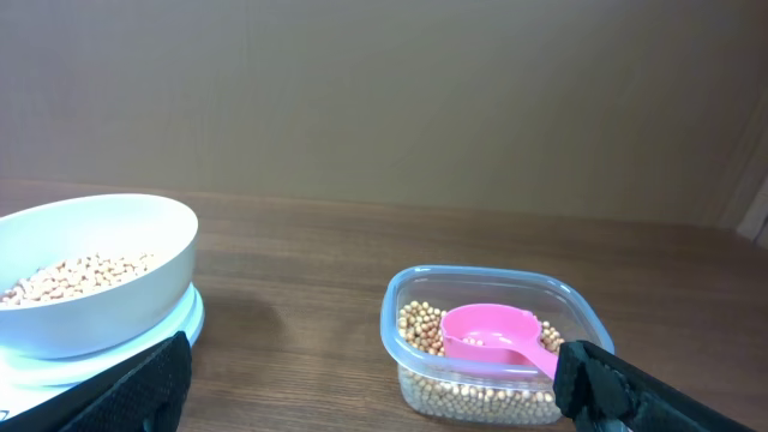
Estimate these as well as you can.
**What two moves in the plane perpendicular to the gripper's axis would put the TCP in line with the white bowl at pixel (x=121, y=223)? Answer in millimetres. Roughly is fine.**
247 mm left, 88 mm down

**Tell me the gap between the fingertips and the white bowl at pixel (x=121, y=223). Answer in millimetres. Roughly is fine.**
368 mm

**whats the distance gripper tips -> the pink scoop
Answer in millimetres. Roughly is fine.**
251 mm

